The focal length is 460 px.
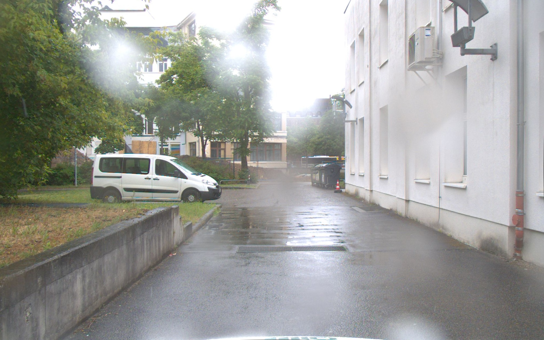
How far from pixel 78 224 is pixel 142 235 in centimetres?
85

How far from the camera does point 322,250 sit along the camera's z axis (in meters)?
8.63

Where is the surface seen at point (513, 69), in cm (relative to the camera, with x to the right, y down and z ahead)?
(383, -151, 738)

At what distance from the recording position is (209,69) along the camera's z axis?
119 feet

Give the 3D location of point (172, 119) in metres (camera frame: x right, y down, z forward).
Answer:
(-7.59, -3.31, 33.60)

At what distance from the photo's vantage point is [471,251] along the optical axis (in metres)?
8.16

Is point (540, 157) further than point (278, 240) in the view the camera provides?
No

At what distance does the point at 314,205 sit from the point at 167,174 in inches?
221

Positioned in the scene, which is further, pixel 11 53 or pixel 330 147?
pixel 330 147

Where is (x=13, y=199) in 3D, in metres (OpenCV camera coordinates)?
(-5.92, 0.69, 10.30)

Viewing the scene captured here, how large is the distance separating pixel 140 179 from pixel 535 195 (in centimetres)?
1347

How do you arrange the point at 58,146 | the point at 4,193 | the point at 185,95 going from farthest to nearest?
the point at 185,95 > the point at 4,193 > the point at 58,146

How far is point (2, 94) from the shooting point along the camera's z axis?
24.2 feet

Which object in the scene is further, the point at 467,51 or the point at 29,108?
the point at 467,51

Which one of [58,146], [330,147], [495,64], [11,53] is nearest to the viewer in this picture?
[11,53]

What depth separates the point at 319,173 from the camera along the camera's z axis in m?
28.5

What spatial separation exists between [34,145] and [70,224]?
2.53m

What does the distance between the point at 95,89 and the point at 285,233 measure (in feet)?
16.7

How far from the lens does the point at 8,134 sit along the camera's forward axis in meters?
7.78

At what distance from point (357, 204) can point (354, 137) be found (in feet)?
18.4

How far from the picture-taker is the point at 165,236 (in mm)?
7656

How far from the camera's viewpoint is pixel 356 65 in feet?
67.0

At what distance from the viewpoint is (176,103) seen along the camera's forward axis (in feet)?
112
